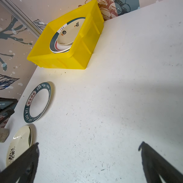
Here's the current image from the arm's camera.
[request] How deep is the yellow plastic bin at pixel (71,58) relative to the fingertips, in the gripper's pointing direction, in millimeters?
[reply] 292 millimeters
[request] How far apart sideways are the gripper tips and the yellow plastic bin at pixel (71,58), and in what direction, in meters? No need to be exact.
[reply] left by 0.06 meters
